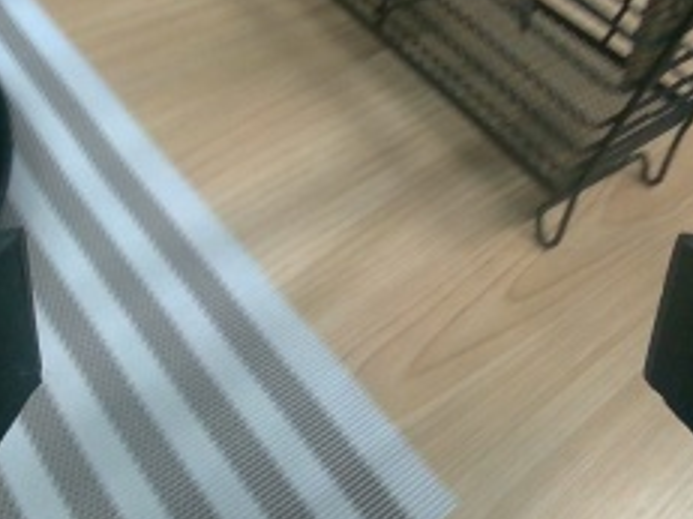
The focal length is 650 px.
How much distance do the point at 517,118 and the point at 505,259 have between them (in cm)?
7.8

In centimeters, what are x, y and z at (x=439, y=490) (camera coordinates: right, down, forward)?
(2.7, 7.0, 20.3)

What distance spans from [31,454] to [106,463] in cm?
2.3

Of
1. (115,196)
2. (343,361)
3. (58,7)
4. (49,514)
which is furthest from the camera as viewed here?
(58,7)

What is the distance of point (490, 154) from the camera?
11.09 inches

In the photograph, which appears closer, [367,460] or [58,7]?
[367,460]

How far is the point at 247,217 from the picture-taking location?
24.7 centimetres

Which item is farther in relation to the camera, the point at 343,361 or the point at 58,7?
the point at 58,7

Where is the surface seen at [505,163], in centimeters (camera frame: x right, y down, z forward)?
(6.6, -4.1, 28.0)

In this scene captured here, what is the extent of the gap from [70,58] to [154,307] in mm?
136

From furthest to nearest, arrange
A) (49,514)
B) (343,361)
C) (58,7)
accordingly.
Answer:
(58,7), (343,361), (49,514)

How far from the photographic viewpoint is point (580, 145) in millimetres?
292

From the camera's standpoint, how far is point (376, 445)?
20.8 centimetres

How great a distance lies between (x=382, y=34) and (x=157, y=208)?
14.3cm

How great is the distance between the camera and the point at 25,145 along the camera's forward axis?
251mm

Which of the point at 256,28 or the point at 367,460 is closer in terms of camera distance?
the point at 367,460

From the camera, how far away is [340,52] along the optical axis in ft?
0.998

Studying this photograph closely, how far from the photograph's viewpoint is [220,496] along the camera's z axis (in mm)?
192

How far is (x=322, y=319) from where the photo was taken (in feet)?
0.749

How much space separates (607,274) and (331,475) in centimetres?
13.1

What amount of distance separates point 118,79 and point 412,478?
203 millimetres

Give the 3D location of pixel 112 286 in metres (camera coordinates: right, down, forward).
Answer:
(-0.083, 0.010, 0.223)

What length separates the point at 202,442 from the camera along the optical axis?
7.85 inches
